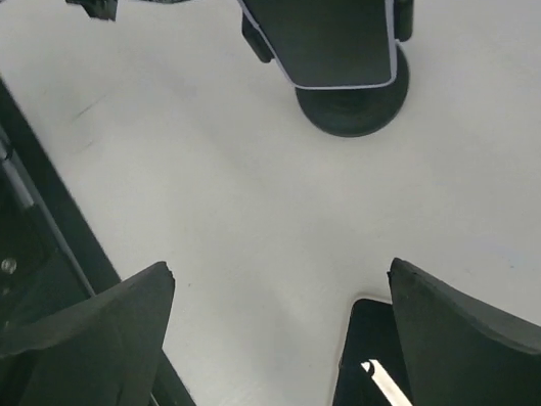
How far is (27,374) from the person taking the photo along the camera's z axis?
0.216ft

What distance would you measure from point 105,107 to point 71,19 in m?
0.137

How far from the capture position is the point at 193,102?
440mm

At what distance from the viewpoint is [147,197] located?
0.417 metres

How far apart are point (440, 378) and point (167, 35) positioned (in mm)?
471

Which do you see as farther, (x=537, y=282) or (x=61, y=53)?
(x=61, y=53)

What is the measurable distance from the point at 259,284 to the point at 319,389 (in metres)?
0.106

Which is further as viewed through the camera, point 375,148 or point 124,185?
point 124,185

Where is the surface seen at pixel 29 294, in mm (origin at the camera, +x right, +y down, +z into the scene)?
(-241, 91, 401)

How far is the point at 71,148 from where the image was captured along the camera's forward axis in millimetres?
450

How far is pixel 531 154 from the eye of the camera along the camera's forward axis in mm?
365

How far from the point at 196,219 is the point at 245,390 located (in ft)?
0.550

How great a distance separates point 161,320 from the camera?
0.438 ft

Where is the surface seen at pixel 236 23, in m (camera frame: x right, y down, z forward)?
(-0.038, -0.202, 0.460)

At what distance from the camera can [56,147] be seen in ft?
1.487

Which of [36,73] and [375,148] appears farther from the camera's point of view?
[36,73]

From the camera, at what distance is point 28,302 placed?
399mm

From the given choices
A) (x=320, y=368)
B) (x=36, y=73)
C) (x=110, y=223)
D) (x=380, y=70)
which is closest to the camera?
(x=380, y=70)

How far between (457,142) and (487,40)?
118mm

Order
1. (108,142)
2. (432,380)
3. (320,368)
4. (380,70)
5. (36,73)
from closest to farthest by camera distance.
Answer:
(432,380)
(380,70)
(320,368)
(108,142)
(36,73)

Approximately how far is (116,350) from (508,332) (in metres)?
0.090

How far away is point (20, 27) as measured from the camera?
512mm

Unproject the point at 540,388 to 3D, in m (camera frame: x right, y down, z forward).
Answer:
(0.042, 0.029, 0.059)
